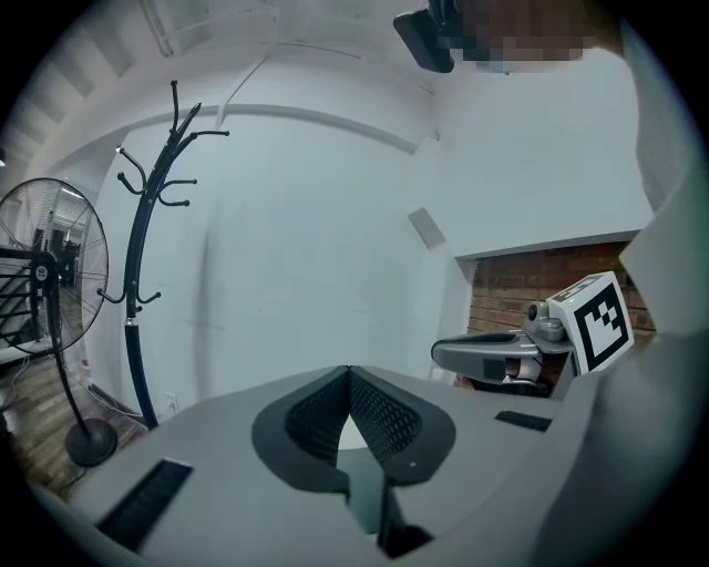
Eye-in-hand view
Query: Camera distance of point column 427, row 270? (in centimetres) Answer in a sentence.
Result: Point column 427, row 270 has a depth from the camera of 92.4 cm.
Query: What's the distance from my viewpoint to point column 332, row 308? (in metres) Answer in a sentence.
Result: Point column 332, row 308 has a depth from the camera of 0.796 m.
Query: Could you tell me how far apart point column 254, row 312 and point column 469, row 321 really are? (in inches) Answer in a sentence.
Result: The Euclidean distance from point column 254, row 312 to point column 469, row 321 measures 43.5 in.
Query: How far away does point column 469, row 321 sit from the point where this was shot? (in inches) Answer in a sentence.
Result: The camera is separated from point column 469, row 321 by 31.8 in.
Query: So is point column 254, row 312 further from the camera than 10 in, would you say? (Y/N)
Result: Y
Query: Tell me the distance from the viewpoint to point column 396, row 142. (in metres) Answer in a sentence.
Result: Point column 396, row 142 has a depth from the camera of 0.875 m.
